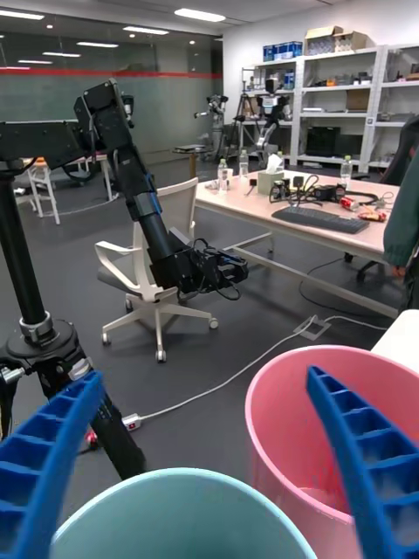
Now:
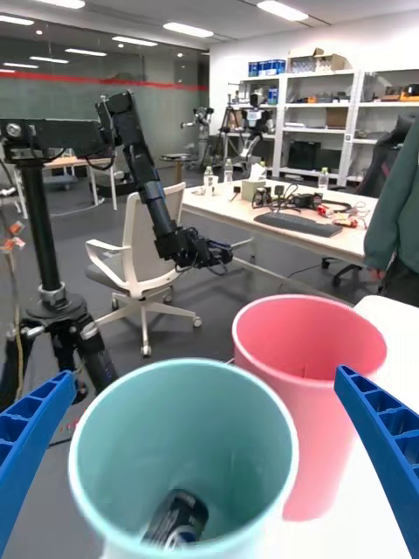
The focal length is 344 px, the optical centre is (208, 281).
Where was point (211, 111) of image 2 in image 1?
[225, 99]
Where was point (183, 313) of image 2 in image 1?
[199, 314]
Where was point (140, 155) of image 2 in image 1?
[129, 161]
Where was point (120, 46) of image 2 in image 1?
[132, 36]
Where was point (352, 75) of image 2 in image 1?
[374, 53]
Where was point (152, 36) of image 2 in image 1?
[163, 24]
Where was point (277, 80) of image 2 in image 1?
[293, 64]
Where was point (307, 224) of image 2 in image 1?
[330, 220]
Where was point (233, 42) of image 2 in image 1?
[247, 25]
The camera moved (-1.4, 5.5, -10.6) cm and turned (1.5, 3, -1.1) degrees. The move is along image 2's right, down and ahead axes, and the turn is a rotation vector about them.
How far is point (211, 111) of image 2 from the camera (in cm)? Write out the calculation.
In image 1: (225, 99)
Lens distortion: small
Without the rotation = (225, 99) rotated by (-1.5, -3, 1.1) degrees = (210, 111)
Parallax in x = 210 - 211 = -1 px, too small to triangulate
Depth by eye ≈ 705.5 cm
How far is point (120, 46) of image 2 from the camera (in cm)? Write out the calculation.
In image 1: (132, 36)
Lens distortion: small
Without the rotation = (132, 36) rotated by (-1.5, -3, 1.1) degrees = (119, 45)
Parallax in x = 119 - 120 = -1 px, too small to triangulate
Depth by eye ≈ 663.3 cm
